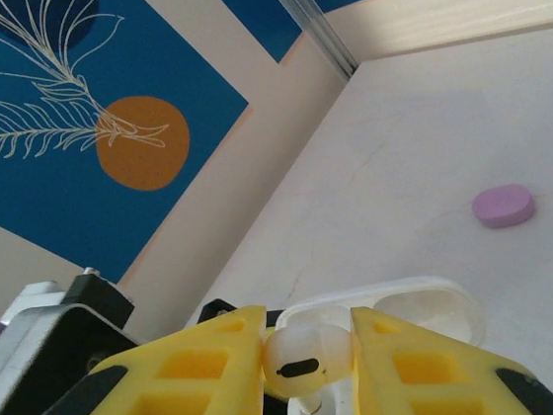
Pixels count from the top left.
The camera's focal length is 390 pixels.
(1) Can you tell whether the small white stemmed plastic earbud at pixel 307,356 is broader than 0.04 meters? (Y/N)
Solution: N
